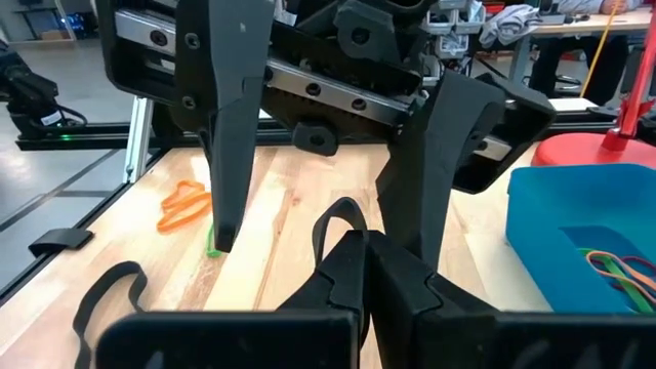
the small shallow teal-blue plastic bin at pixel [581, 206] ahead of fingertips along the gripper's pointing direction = 8 in.
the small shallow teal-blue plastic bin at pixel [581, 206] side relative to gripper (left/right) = Right.
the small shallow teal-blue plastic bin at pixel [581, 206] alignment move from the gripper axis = 9 in to the right and 3 in down.
